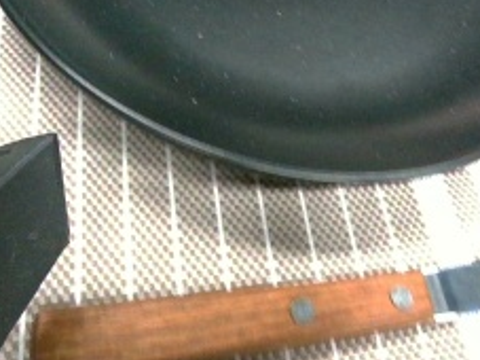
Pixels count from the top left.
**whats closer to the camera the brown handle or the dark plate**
the brown handle

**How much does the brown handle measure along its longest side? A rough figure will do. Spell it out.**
four inches

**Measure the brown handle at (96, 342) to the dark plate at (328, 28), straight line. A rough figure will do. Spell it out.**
five inches

